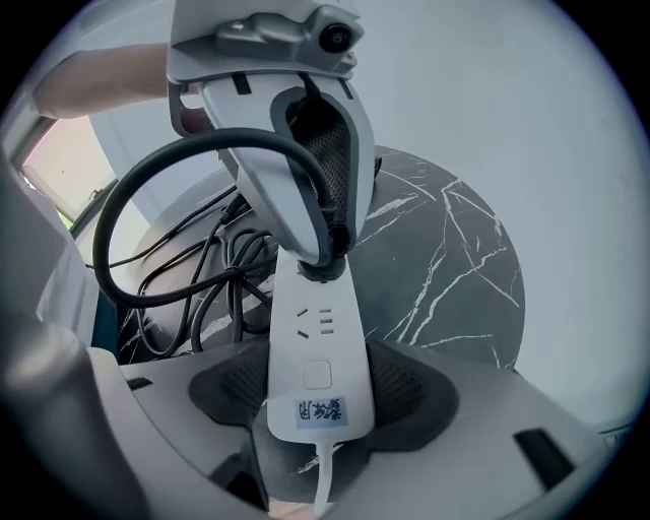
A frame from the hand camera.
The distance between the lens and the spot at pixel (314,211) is 68 mm.
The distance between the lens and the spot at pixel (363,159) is 80 mm.
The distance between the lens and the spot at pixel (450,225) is 171 mm.
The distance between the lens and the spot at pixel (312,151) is 87 mm.
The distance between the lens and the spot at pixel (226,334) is 110 mm.
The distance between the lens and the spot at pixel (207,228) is 204 mm.
